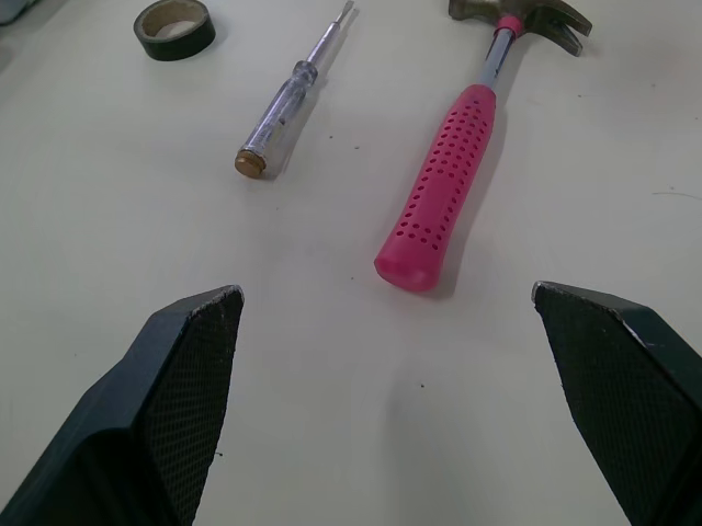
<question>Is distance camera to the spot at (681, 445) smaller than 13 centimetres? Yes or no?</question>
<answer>yes</answer>
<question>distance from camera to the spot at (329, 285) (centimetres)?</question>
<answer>16.3 centimetres</answer>
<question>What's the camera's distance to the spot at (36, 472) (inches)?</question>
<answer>2.1 inches</answer>
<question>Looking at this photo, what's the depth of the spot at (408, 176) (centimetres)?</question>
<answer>18.2 centimetres</answer>
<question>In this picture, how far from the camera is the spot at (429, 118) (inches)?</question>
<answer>7.7 inches</answer>
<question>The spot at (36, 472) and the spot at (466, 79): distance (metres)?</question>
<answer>0.212 metres</answer>
